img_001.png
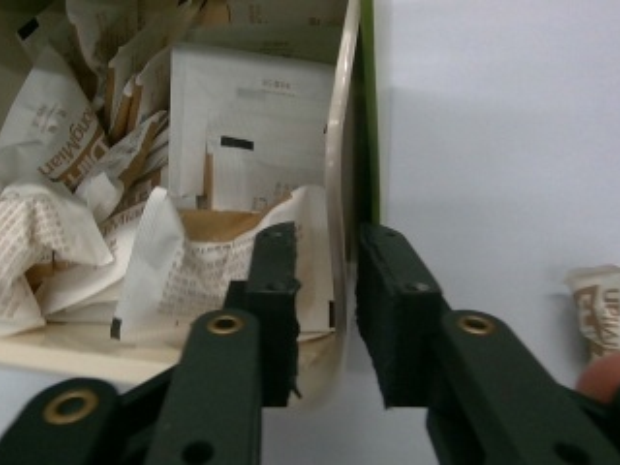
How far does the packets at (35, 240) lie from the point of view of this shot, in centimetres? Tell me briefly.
Estimated at 10.6 centimeters.
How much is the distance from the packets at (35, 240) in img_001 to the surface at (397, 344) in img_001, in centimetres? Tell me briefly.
Roughly 9.3 centimeters.
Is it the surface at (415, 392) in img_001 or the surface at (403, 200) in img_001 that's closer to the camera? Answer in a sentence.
Pretty sure it's the surface at (415, 392) in img_001.
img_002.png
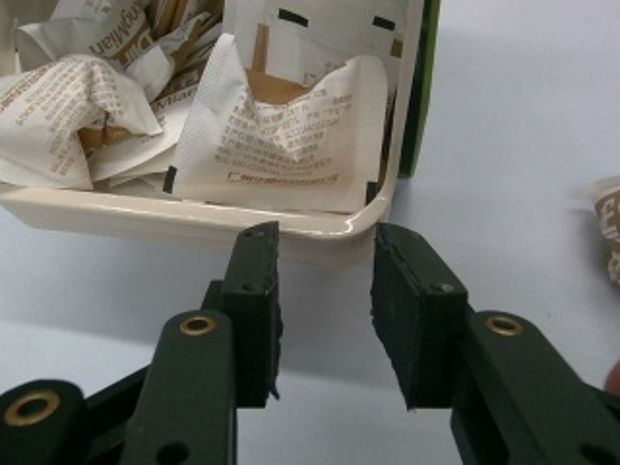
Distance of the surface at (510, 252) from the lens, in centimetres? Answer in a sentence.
Its depth is about 16.2 centimeters.
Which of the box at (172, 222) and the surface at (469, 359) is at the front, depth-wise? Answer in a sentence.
The surface at (469, 359) is nearer.
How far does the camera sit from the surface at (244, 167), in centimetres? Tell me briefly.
Somewhere near 9.4 centimeters.
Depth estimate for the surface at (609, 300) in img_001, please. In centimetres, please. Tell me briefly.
Roughly 13.1 centimeters.
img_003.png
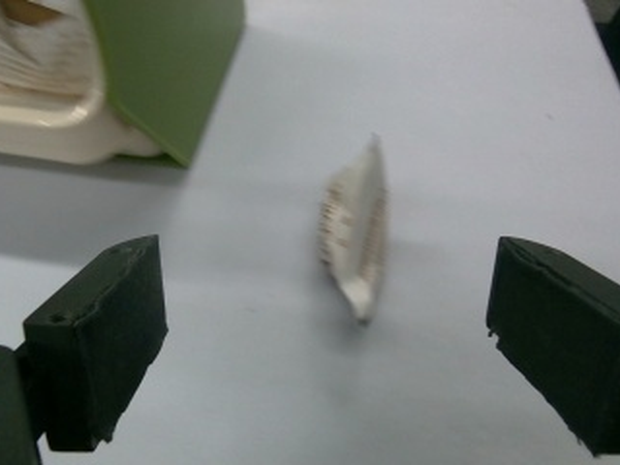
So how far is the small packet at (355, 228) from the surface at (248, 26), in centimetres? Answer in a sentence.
My estimate is 17.3 centimeters.
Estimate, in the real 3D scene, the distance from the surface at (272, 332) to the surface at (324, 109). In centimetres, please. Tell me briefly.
Roughly 11.9 centimeters in a straight line.
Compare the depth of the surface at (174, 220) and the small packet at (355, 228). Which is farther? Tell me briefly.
The surface at (174, 220), I'd say.
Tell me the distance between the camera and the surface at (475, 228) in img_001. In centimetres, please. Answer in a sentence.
It's 18.3 centimeters away.
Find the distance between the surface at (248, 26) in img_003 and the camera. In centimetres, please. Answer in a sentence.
It's roughly 25.4 centimeters from the lens.
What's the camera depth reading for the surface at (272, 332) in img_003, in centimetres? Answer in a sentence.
It's 15.5 centimeters away.
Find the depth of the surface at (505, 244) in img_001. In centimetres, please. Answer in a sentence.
I'd say 17.6 centimeters.
